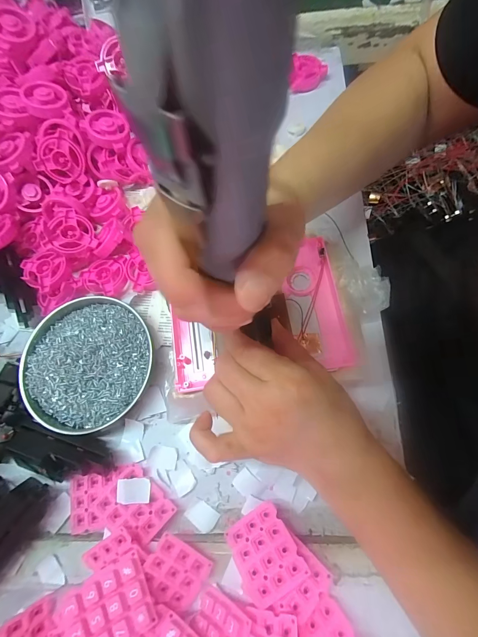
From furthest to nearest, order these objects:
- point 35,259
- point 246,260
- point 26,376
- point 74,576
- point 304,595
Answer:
point 35,259 > point 26,376 > point 74,576 > point 304,595 > point 246,260

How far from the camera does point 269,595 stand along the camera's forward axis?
0.770 ft

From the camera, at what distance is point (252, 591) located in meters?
0.24

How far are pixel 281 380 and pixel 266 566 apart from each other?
0.16 meters

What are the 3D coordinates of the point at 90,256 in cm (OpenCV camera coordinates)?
(-17.2, -7.1, 34.9)

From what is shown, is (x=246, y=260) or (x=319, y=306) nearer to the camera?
(x=246, y=260)

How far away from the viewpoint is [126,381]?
0.31 meters

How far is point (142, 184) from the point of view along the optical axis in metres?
0.38

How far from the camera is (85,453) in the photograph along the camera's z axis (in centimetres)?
28.2

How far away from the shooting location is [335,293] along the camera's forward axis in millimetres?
298

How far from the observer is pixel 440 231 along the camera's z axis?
1.236ft

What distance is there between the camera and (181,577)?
0.25 meters

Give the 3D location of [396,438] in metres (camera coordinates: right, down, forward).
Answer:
(0.152, 0.116, 0.291)

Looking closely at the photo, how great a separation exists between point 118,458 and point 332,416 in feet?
0.72

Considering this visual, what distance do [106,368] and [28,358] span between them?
0.08 metres

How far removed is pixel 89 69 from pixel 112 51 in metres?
0.04

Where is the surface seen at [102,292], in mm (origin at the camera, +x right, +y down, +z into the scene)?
(-150, -28, 332)

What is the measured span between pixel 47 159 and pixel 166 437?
0.34 m

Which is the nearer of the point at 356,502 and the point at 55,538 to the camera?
the point at 356,502

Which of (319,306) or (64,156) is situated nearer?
(319,306)

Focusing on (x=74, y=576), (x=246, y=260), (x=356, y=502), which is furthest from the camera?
(x=74, y=576)

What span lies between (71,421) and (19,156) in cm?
30.0

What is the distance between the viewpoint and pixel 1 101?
13.59 inches
